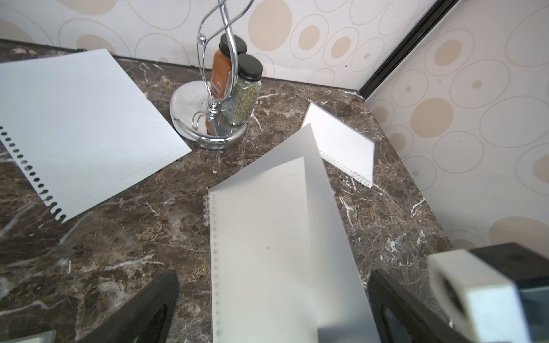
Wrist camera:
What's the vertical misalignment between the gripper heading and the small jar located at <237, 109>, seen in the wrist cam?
Up by 1 inch.
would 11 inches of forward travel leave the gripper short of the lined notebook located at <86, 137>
No.
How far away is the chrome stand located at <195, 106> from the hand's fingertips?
13 inches.
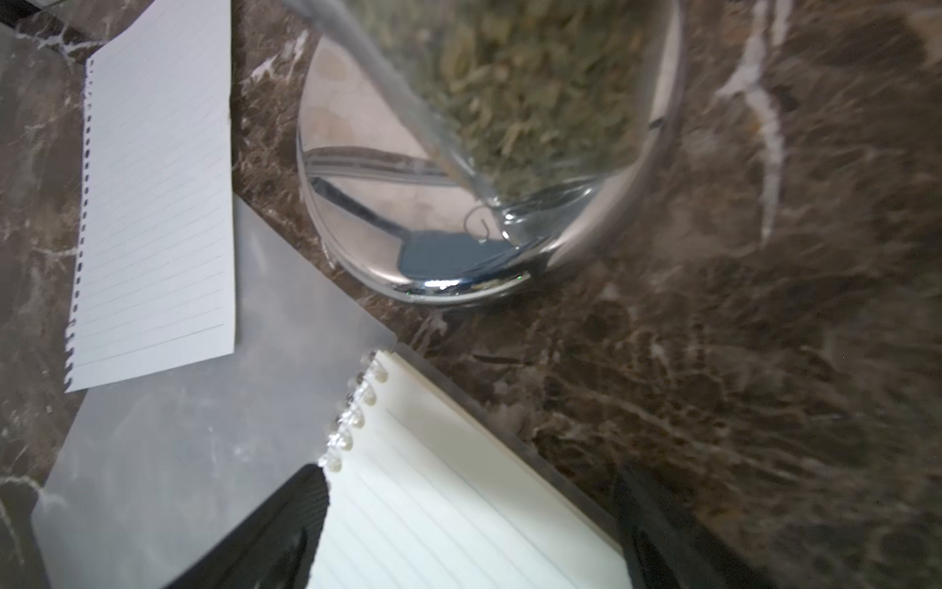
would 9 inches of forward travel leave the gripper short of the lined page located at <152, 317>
No.
